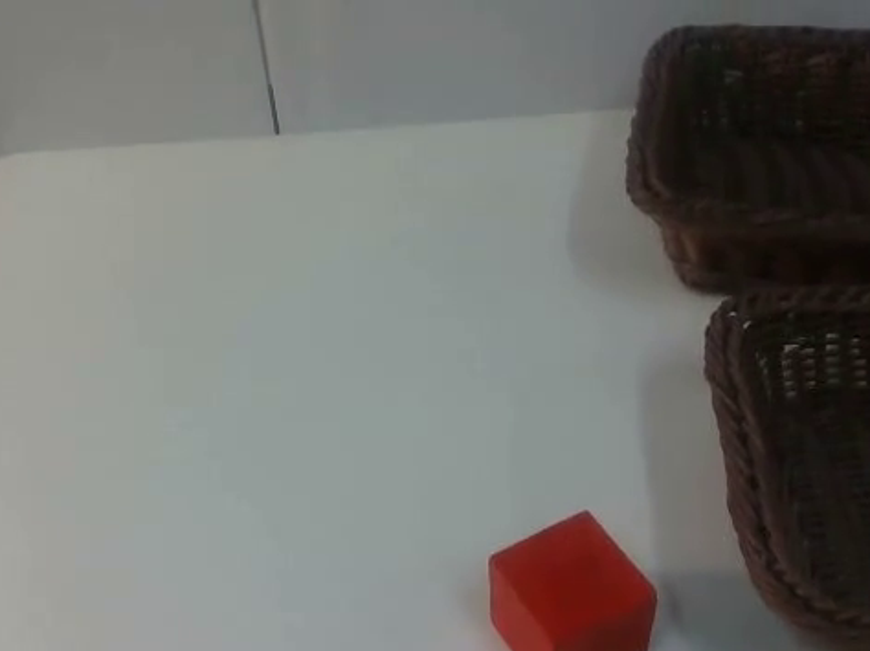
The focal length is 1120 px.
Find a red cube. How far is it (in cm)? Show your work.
Position in the image: (573, 606)
Endpoints: (504, 639), (638, 572)
Apparent size = sqrt((638 - 504)^2 + (639 - 572)^2) = 150 px
Physical size: about 6.5 cm
Distance from the camera = focal length * physical size / apparent size = 1120 * 6.5 / 150 = 48.5 cm
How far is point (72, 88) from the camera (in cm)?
74.7
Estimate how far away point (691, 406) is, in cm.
57.2
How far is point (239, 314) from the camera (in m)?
0.652
